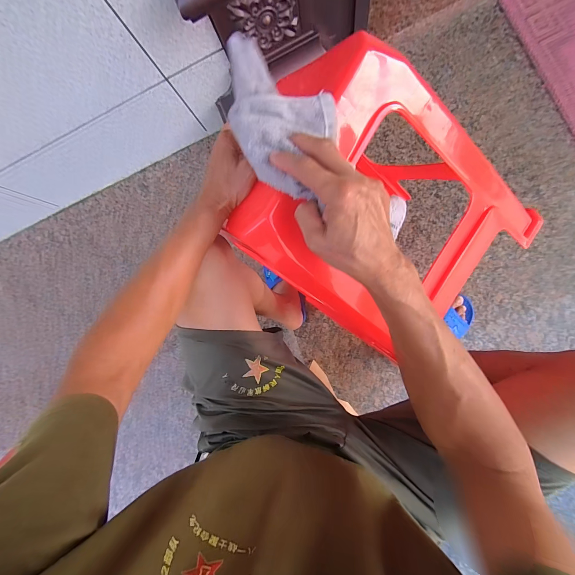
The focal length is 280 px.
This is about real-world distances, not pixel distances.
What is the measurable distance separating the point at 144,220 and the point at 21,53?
49.1 cm

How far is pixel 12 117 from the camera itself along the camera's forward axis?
2.151ft

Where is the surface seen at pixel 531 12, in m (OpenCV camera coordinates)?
(0.656, -0.739, 0.766)

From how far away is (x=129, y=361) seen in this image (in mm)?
316

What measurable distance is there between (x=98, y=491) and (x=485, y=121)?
1.092 metres

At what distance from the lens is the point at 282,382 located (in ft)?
1.676

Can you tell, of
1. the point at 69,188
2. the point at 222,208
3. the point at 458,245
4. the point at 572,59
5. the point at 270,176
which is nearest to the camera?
the point at 270,176

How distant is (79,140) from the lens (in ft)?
2.559

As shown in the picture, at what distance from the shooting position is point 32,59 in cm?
55.8

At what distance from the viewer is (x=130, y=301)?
0.318 m

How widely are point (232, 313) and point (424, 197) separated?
677mm

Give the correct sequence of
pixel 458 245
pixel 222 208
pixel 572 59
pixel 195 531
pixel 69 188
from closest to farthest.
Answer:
pixel 195 531 < pixel 222 208 < pixel 458 245 < pixel 572 59 < pixel 69 188

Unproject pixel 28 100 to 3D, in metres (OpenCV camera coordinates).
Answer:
(-0.574, -0.415, 0.632)

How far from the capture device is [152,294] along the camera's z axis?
335 mm

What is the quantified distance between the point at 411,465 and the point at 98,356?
1.518 ft

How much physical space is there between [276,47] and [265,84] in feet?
1.805

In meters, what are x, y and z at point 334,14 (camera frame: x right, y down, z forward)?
(0.113, -0.650, 0.678)

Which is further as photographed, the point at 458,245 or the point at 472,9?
the point at 472,9

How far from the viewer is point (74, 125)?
729mm

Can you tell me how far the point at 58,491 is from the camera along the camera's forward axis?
0.197 metres

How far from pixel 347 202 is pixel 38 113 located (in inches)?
32.73

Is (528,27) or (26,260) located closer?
(528,27)
